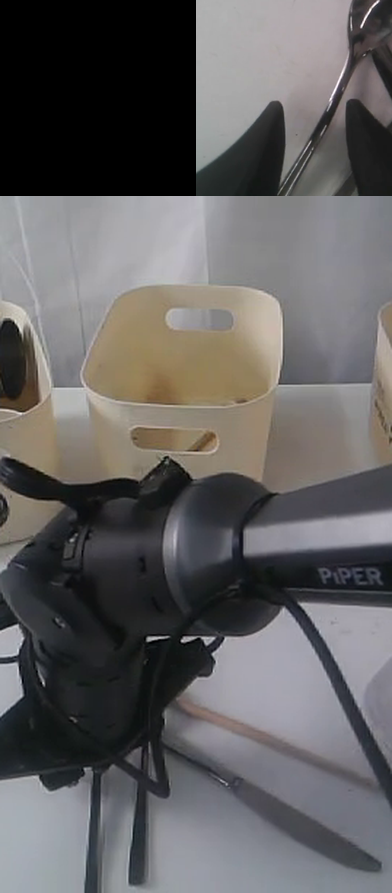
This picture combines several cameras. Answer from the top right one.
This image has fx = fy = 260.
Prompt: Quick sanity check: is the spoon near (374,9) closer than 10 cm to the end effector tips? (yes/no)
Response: yes

